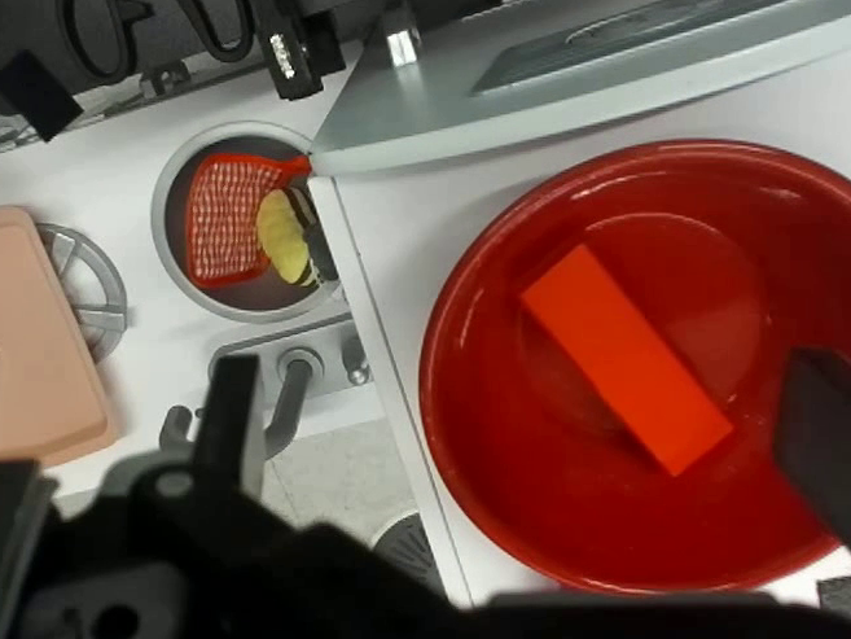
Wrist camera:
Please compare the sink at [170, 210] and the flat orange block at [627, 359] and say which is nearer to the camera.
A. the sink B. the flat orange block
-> B.
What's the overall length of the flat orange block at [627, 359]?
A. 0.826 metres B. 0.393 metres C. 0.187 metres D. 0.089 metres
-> D.
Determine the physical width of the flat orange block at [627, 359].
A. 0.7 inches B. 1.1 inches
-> B.
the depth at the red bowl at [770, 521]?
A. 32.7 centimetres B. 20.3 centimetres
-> A.
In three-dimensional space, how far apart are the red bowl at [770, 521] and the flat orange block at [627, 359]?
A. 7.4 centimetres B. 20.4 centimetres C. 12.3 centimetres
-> A.
